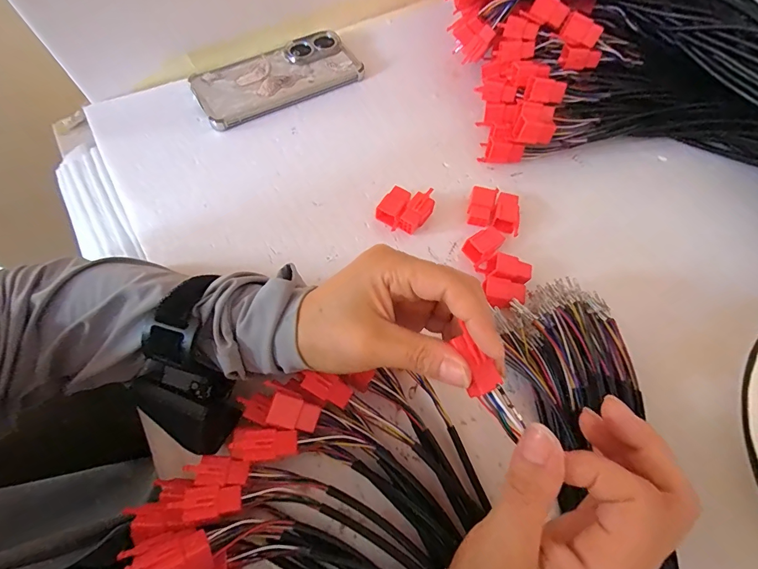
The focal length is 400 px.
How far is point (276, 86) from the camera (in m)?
0.40
